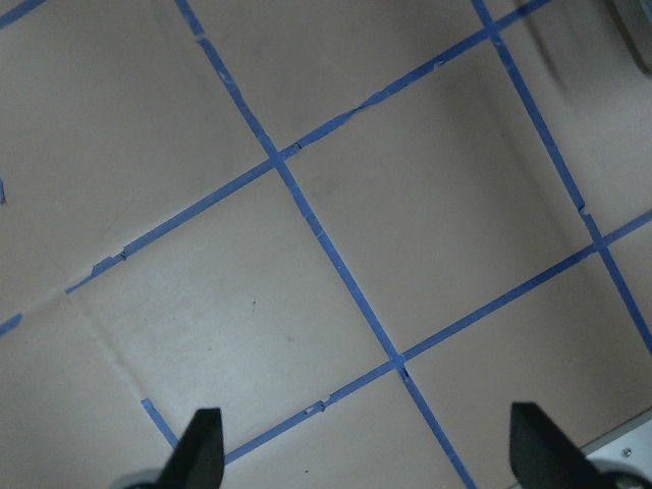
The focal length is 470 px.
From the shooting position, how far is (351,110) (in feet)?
1.485

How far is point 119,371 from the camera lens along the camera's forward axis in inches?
19.09

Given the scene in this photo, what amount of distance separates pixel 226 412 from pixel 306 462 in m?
0.100

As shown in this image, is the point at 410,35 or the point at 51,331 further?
the point at 51,331

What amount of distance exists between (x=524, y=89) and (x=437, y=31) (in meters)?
0.100

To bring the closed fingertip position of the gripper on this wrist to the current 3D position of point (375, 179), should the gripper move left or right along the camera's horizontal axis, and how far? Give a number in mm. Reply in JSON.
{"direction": "right", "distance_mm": 34}

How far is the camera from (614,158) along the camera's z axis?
1.523ft

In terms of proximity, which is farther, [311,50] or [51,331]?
[51,331]

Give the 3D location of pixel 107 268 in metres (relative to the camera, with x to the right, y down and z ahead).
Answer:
(-0.219, 0.024, 0.470)

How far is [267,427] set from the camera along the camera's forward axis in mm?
497

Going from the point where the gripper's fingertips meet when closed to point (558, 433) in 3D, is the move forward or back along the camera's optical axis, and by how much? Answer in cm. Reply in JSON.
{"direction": "back", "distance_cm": 3.7}

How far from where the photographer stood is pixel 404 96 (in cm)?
45.2

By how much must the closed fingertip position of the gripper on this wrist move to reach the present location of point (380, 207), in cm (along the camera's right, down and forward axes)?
(4.0, -9.4, 30.7)

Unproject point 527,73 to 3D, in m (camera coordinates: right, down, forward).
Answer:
(0.190, -0.163, 0.451)

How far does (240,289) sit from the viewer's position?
18.72 inches

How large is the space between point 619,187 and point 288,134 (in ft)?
1.086

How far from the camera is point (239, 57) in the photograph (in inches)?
17.48

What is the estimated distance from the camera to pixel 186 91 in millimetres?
447

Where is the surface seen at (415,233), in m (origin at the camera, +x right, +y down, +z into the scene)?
(0.087, -0.011, 0.471)

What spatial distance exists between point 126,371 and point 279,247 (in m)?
0.204

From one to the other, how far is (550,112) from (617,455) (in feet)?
1.197

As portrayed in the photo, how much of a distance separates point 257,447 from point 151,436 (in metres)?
0.111

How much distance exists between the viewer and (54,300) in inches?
18.63

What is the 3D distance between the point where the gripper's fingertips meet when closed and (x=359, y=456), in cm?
38.3
